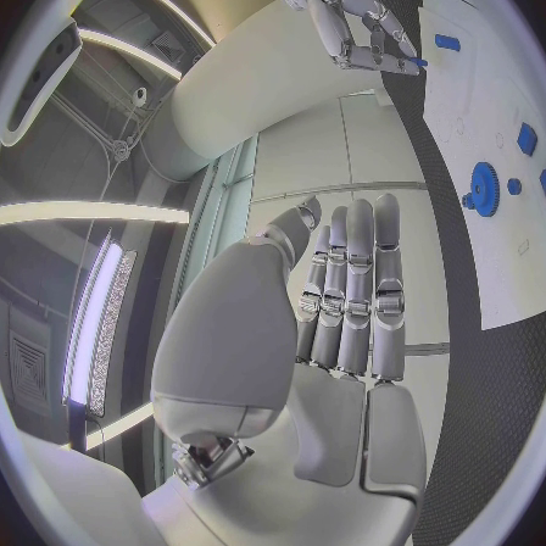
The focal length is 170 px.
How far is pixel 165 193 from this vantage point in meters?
1.485

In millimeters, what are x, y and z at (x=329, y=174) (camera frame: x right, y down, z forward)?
(442, -616, 1163)

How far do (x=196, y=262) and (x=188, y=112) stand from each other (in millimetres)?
1104

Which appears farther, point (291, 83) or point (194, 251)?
point (194, 251)

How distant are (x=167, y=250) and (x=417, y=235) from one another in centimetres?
213.7

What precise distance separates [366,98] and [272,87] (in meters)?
1.107

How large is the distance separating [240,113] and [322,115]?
871 millimetres

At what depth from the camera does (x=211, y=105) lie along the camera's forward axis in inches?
36.95

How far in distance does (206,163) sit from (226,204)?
451 mm

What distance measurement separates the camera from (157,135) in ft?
3.672

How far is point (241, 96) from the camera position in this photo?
892 mm

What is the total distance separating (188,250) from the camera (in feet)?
4.923

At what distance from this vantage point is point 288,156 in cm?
138.7

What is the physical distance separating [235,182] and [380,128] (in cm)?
159.8

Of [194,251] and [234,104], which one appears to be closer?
[234,104]

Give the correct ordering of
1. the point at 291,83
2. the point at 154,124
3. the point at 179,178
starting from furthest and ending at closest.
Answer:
the point at 179,178 > the point at 154,124 > the point at 291,83

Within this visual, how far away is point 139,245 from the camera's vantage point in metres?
1.254

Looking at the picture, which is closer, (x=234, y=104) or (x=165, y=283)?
(x=234, y=104)

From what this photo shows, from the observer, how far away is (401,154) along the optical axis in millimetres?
922

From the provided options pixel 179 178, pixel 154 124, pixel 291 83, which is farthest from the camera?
pixel 179 178

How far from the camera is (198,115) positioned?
3.263ft

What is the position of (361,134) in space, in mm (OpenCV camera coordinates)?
(753, -950, 1105)

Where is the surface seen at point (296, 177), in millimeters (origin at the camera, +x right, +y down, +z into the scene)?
(197, -645, 1293)
